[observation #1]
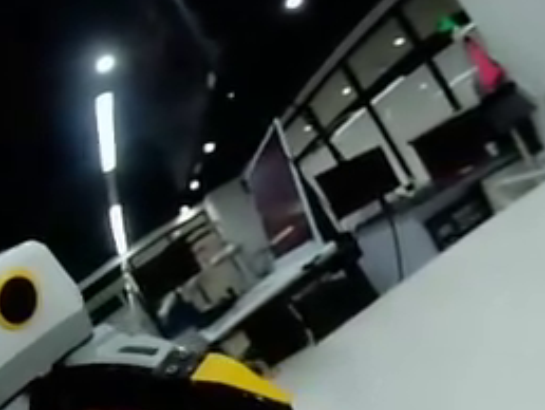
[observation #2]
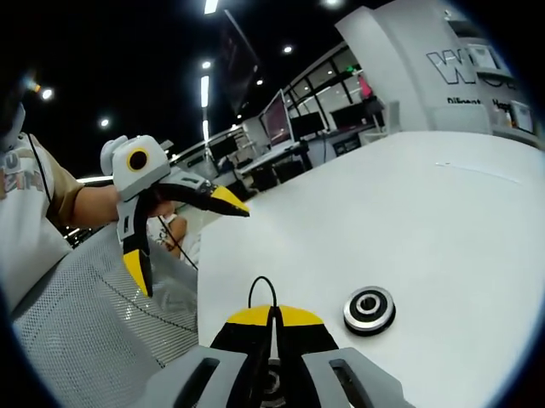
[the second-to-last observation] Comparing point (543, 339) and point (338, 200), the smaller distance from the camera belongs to point (543, 339).
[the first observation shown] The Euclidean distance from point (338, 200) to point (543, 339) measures 2.32 m.
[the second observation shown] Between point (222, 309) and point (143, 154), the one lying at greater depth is point (222, 309).
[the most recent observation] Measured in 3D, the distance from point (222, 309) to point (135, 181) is 0.19 m.
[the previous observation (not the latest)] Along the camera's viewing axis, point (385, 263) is 1.99 m out.
